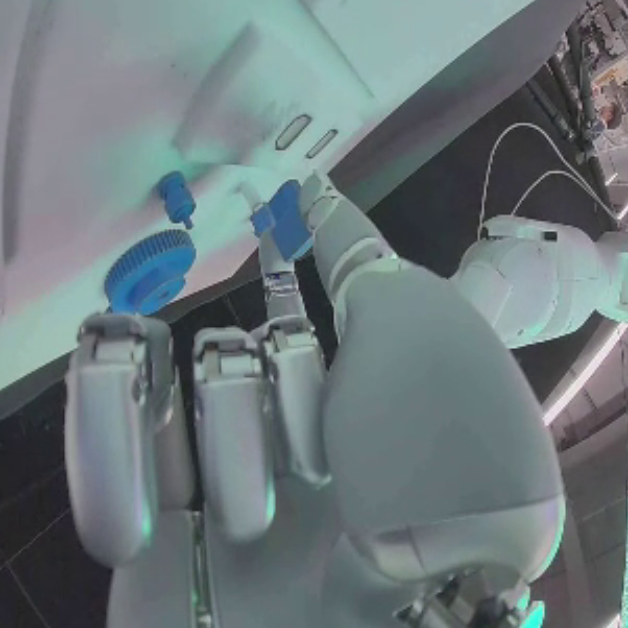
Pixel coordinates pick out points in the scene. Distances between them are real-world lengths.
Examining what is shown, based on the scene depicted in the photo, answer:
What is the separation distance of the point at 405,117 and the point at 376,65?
0.134 metres

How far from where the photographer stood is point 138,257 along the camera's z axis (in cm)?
14.0

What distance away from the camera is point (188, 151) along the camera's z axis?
3.99 inches

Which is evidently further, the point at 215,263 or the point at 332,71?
the point at 215,263

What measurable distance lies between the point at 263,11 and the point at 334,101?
0.245 feet

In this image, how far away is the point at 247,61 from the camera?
0.268 ft

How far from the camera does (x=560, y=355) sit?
3.185ft

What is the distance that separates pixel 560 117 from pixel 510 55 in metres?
0.425

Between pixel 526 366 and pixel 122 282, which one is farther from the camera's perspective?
pixel 526 366

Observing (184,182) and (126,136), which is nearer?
(126,136)

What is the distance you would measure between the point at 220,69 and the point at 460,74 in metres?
0.236

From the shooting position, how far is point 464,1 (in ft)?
0.324

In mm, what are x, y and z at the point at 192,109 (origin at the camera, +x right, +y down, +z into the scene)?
(-47, -60, 90)

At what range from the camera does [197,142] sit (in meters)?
0.101

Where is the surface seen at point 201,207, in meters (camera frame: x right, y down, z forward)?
(-0.069, -0.050, 0.159)

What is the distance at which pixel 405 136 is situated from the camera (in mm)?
295

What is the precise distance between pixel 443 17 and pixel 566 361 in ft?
4.732

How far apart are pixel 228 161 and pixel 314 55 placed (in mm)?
56

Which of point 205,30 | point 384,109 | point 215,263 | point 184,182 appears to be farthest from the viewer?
point 215,263

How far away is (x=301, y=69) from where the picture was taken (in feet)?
0.337

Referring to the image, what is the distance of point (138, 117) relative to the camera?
0.077 meters

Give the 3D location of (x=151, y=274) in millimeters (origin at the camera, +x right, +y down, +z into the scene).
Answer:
(-95, -17, 151)

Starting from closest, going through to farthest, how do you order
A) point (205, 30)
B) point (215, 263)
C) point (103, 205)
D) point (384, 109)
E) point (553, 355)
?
point (205, 30), point (103, 205), point (384, 109), point (215, 263), point (553, 355)
